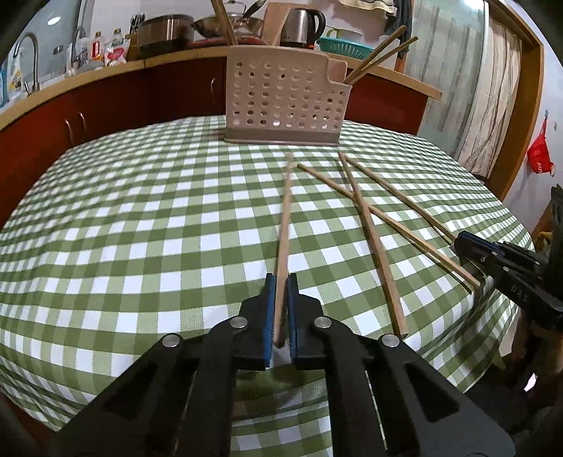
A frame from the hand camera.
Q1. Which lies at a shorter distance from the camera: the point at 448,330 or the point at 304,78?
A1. The point at 448,330

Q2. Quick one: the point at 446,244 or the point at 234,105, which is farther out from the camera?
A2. The point at 234,105

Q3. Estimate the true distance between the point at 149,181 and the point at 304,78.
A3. 23.6 cm

